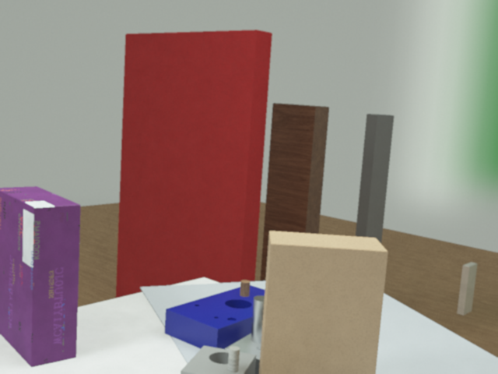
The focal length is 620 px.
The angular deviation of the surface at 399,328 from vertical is 90°.
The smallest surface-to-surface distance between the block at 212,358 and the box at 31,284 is 0.15 m.
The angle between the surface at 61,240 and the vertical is 0°.
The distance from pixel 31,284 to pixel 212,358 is 0.23 m.
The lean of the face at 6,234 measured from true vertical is 0°.
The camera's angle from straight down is 82°.
